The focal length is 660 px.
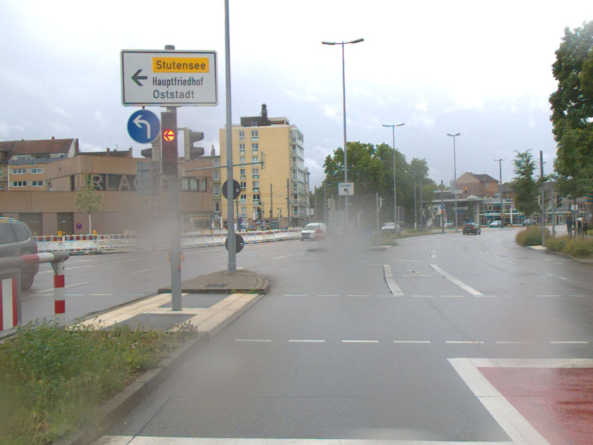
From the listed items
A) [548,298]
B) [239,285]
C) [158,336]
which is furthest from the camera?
[239,285]

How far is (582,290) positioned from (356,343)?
877 centimetres

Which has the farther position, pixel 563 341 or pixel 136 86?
pixel 136 86

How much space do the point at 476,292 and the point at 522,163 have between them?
3847cm

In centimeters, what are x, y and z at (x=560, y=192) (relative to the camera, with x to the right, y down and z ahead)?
(1324, -143, 3252)

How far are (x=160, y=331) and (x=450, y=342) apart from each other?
3.89 meters

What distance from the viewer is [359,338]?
9171 mm

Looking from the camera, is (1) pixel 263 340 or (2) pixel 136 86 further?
(2) pixel 136 86

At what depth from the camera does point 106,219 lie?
194 ft

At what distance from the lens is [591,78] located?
149ft

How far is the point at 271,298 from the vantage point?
14157mm

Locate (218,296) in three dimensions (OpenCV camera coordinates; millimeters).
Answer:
(-1673, 1530, 14486)

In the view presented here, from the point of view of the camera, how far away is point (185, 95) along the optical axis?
12065 millimetres

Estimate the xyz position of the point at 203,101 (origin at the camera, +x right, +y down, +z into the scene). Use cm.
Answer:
(-167, -208, 1209)

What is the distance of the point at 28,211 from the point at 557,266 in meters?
44.5

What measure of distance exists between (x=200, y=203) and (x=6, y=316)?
58.3 m

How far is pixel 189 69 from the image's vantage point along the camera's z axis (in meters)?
12.1

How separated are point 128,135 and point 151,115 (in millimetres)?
536

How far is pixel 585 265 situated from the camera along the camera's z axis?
24134 mm

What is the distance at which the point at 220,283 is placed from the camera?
54.4 feet

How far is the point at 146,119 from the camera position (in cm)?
1207

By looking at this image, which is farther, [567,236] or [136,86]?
[567,236]

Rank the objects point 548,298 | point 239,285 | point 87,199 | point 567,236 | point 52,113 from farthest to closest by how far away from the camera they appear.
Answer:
1. point 87,199
2. point 567,236
3. point 239,285
4. point 548,298
5. point 52,113
